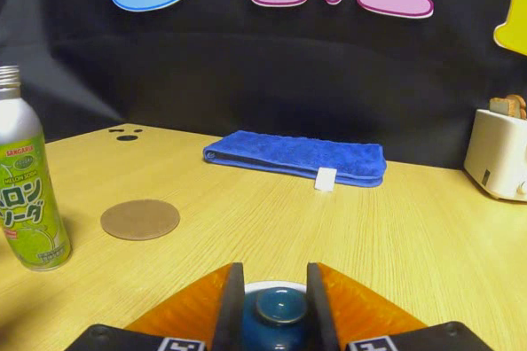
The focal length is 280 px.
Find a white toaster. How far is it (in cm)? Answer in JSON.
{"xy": [510, 155], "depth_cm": 38.0}
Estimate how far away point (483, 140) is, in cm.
49.0
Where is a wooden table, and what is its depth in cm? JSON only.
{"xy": [459, 245], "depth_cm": 27.9}
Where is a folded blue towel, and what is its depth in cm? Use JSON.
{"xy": [294, 159], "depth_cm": 57.0}
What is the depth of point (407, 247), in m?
0.288
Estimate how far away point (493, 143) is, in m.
0.438
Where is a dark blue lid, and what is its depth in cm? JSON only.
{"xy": [279, 321], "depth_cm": 10.6}
